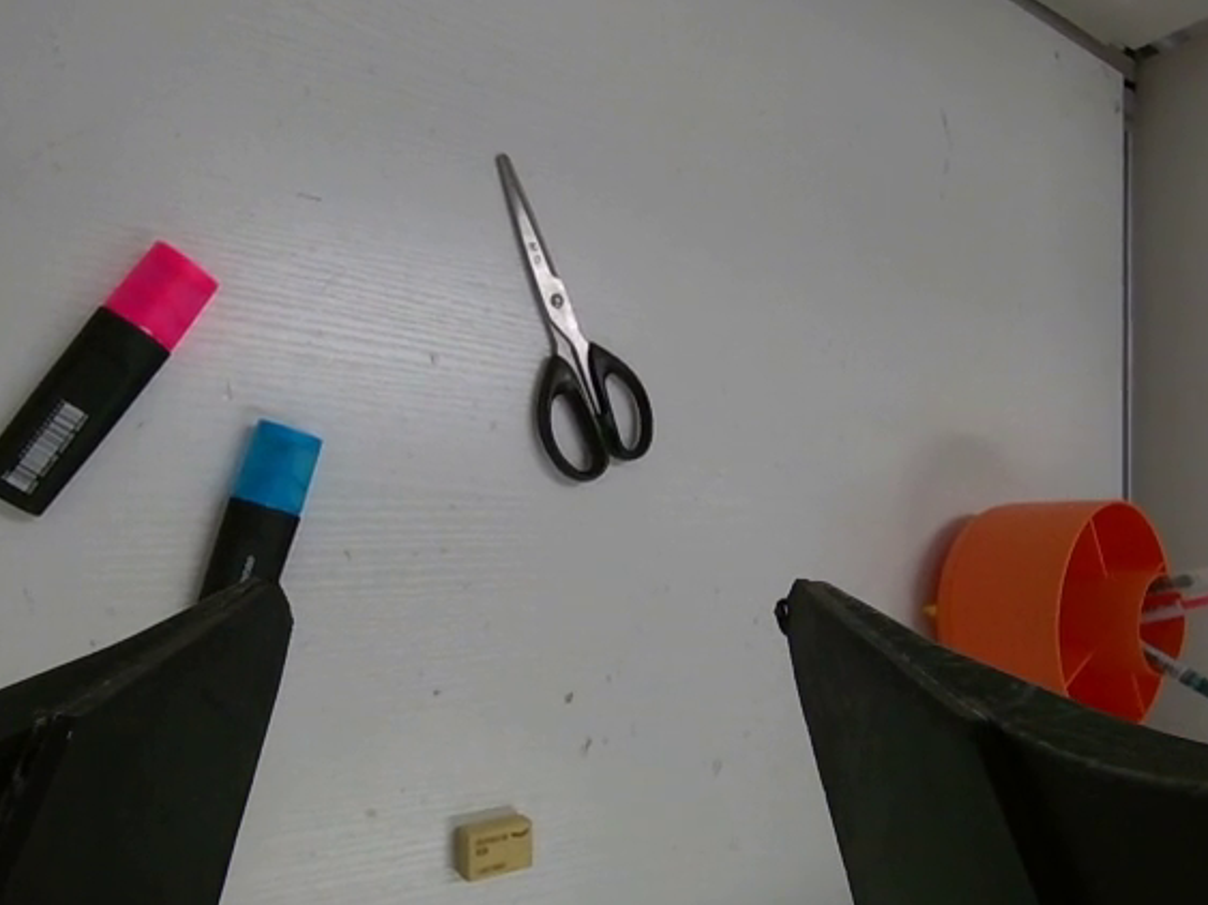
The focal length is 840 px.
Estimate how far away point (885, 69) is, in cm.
54.5
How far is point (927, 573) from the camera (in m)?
0.563
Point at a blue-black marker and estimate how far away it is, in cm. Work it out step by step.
Position in the image: (264, 509)
Edges: (228, 506), (296, 528)
Size in the image = sqrt((296 - 228)^2 + (528 - 506)^2) = 71 px
True size: about 2.6 cm
Distance = focal length * true size / size in the image = 840 * 2.6 / 71 = 30.8 cm
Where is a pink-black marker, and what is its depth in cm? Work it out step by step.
Position in the image: (129, 337)
Edges: (2, 498), (189, 260)
Size in the image = sqrt((189 - 2)^2 + (498 - 260)^2) = 303 px
True size: about 10.3 cm
Distance = focal length * true size / size in the image = 840 * 10.3 / 303 = 28.6 cm
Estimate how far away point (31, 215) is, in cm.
28.8
